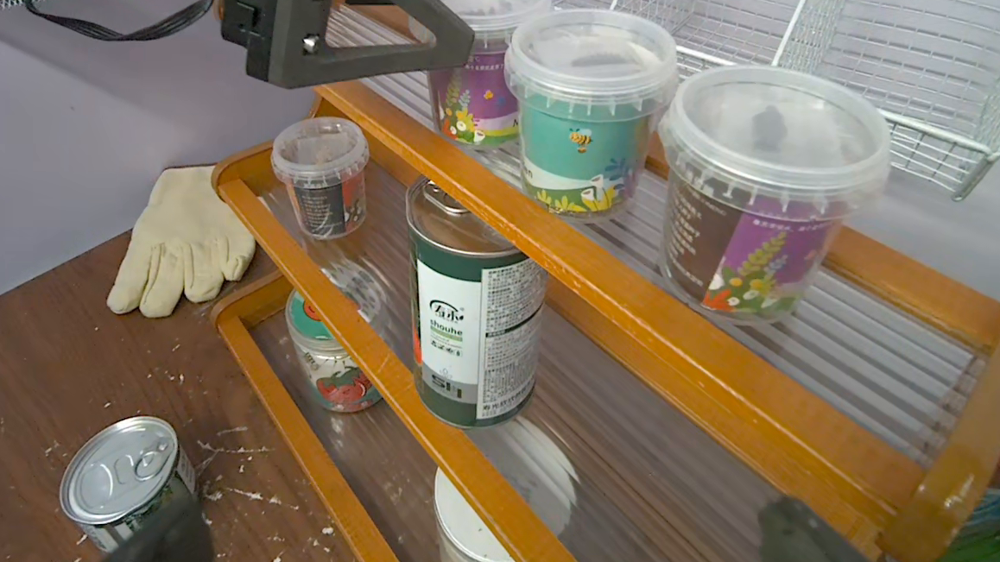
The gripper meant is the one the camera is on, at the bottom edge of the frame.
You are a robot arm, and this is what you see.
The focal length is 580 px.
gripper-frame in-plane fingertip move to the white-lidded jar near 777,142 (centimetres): 9 right, 2 up
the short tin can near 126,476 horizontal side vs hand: left
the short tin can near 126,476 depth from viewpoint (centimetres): 41
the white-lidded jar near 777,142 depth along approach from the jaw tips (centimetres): 11
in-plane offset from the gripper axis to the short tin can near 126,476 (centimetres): 25 left, 25 down
